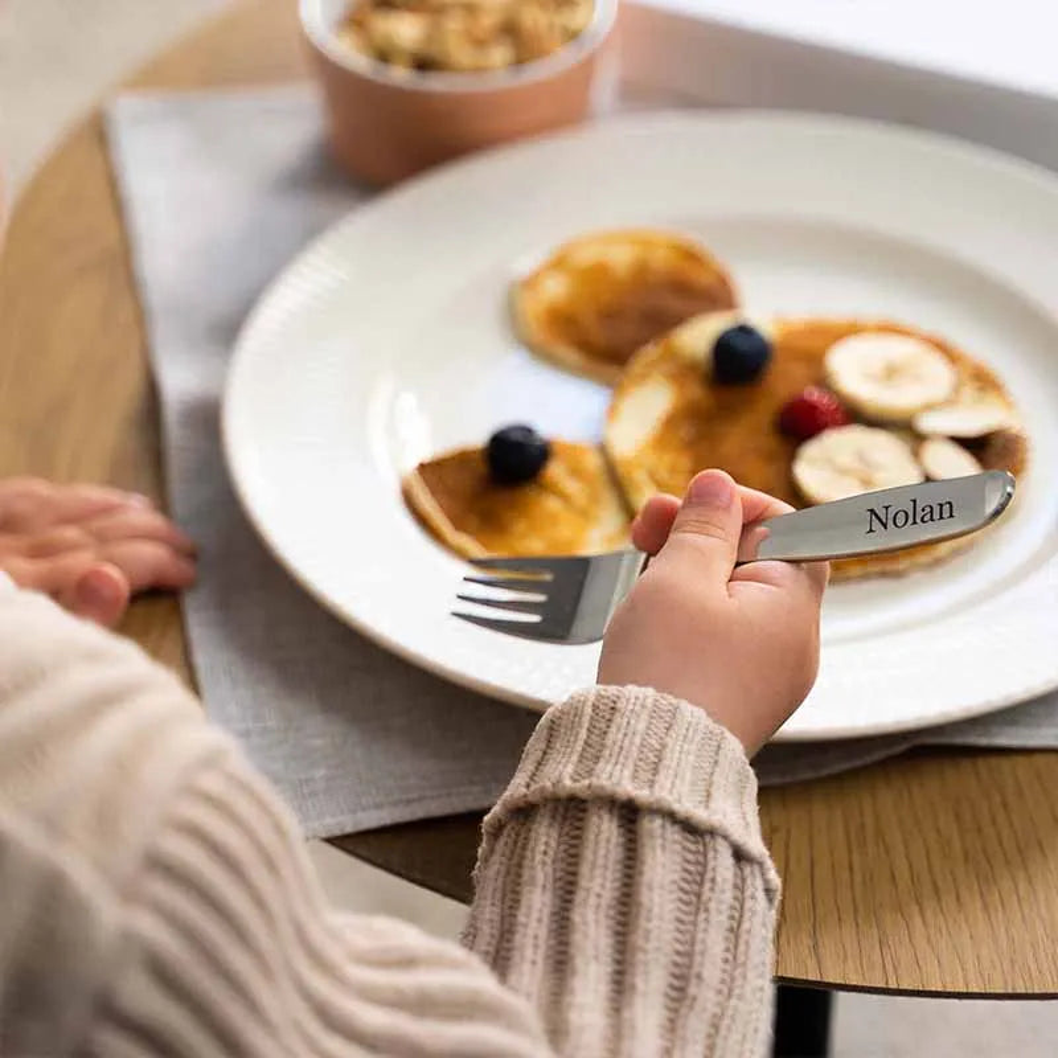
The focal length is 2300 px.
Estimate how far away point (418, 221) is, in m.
0.778
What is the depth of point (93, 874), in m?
0.406
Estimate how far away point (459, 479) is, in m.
0.689
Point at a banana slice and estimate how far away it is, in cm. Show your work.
Location: (853, 463)
Opposite edges: (794, 470), (914, 456)
Size in the image = sqrt((914 - 794)**2 + (470 - 456)**2) = 121 px
True size ~ 3.7 cm
Depth = focal length * true size / size in the image = 2300 * 3.7 / 121 = 70.3 cm
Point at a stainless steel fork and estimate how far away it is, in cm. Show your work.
Location: (774, 538)
Opposite edges: (452, 614), (1012, 491)
Size in the image = sqrt((1012 - 452)**2 + (614 - 491)**2) = 573 px
True size ~ 13.9 cm
Depth = focal length * true size / size in the image = 2300 * 13.9 / 573 = 55.8 cm
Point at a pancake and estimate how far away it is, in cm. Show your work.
Location: (747, 421)
Opposite edges: (612, 409), (1025, 441)
Size in the image = sqrt((1025 - 612)**2 + (441 - 409)**2) = 414 px
True size ~ 12.9 cm
Depth = focal length * true size / size in the image = 2300 * 12.9 / 414 = 71.7 cm
